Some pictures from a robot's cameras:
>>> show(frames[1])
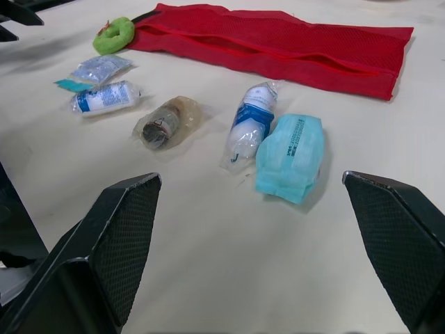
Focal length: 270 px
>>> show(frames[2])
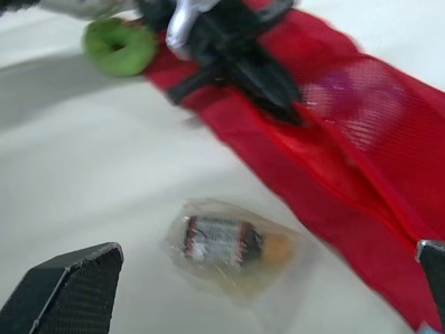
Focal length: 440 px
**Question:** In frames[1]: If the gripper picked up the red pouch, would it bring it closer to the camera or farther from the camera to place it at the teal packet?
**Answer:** Closer

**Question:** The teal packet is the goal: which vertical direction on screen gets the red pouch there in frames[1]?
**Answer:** Down

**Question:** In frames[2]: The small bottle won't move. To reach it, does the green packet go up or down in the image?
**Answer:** Down

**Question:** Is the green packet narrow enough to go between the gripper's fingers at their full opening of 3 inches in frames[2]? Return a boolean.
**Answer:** True

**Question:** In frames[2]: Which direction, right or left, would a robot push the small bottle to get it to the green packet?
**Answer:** Left

